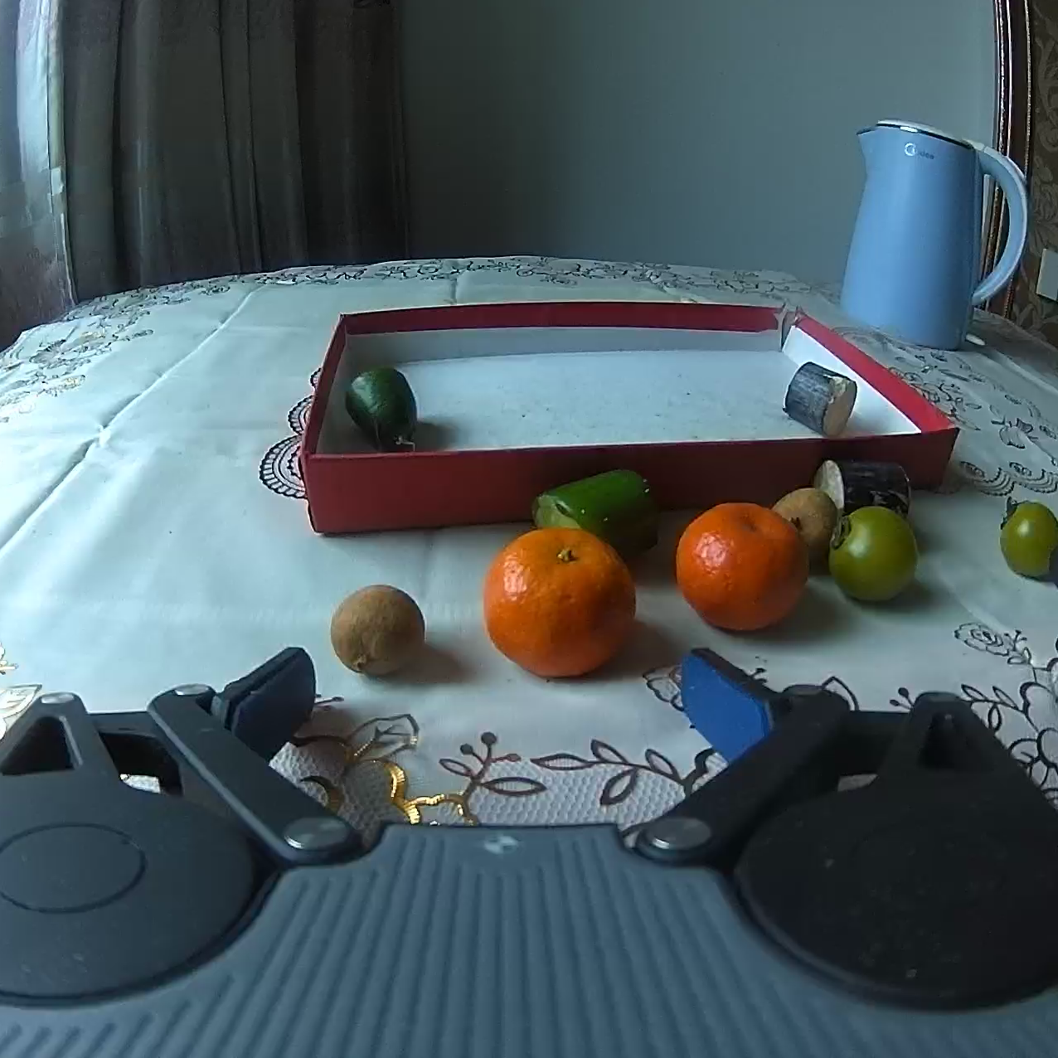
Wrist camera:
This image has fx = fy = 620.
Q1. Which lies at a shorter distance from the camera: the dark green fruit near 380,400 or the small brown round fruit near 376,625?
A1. small brown round fruit

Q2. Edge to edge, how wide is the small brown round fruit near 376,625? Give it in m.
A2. 0.026

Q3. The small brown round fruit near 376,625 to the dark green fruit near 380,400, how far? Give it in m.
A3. 0.134

